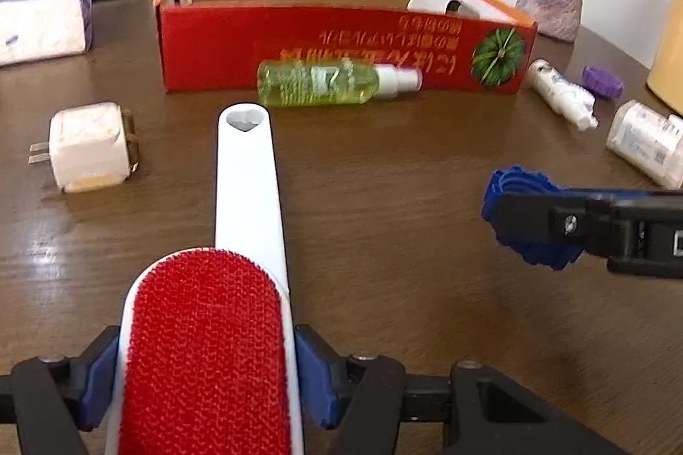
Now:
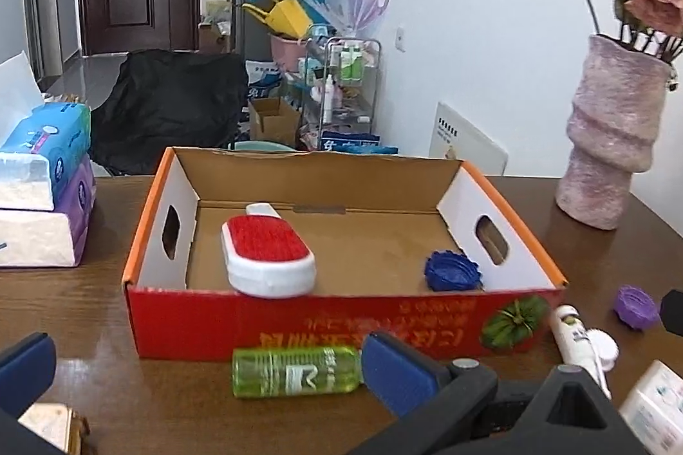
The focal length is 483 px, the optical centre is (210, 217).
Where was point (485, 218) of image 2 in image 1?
[453, 2]
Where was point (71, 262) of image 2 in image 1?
[82, 46]
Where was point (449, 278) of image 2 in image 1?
hidden
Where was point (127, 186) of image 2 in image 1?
[118, 6]
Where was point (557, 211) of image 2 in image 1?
hidden
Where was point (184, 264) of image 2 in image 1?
hidden
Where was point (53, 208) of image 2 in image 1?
out of view
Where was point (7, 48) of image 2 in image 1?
out of view
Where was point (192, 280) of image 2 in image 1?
hidden
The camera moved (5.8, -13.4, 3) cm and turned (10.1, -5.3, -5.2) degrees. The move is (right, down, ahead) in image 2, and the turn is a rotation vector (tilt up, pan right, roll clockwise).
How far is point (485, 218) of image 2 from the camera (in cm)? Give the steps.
Match in image 1: (453, 2)
Lens distortion: too large to triangulate
Depth by eye ≈ 42.5 cm
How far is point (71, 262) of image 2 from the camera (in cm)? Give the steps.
Match in image 1: (82, 46)
Lens distortion: too large to triangulate
Depth by eye ≈ 43.1 cm
